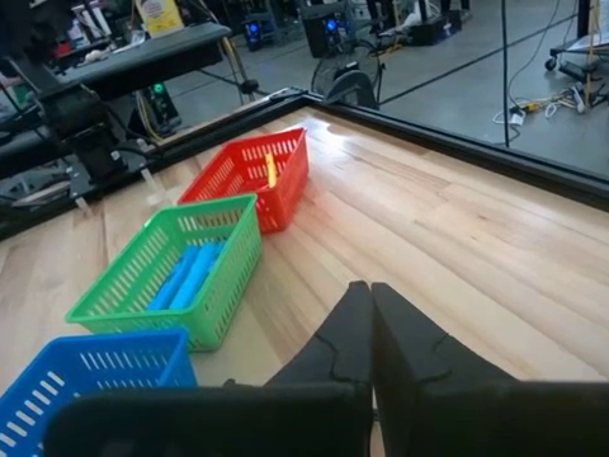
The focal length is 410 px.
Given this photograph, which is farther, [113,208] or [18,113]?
[18,113]

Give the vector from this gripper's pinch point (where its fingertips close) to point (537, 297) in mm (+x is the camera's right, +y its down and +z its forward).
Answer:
(142, 28, 161)

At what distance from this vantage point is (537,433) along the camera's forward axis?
35 mm

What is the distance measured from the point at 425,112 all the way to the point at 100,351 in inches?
115.72

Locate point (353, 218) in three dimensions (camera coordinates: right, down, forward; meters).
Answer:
(0.050, -0.010, 0.414)

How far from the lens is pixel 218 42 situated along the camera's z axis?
0.949 metres

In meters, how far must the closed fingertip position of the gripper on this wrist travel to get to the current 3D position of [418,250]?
0.250

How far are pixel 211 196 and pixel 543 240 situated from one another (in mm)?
341

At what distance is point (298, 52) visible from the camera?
5828 mm

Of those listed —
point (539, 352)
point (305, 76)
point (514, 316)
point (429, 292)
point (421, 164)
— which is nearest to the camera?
point (539, 352)

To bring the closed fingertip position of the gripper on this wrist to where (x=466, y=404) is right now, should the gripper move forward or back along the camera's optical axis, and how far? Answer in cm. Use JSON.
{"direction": "back", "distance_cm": 6.1}

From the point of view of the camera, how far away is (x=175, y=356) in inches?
9.57

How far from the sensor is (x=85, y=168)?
2.241ft

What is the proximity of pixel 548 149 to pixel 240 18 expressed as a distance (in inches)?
224.23

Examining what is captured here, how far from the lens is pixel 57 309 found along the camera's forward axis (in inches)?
17.42

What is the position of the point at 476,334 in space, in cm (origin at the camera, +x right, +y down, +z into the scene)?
(11.2, 6.9, 26.0)

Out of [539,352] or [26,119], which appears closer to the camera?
[539,352]

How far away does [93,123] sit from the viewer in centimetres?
65.6

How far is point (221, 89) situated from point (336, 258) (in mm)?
4522

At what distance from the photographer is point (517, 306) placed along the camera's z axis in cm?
26.9

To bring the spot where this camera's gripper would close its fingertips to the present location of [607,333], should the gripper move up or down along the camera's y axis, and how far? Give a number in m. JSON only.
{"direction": "down", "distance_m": 0.044}

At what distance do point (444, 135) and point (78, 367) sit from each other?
1.426ft

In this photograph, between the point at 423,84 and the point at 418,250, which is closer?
the point at 418,250

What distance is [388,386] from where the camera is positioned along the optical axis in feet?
0.258

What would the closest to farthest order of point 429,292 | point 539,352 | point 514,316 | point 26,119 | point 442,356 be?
point 442,356 → point 539,352 → point 514,316 → point 429,292 → point 26,119

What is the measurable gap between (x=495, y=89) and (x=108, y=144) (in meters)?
2.881

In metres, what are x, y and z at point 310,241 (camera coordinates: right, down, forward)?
(0.006, 0.013, 0.403)
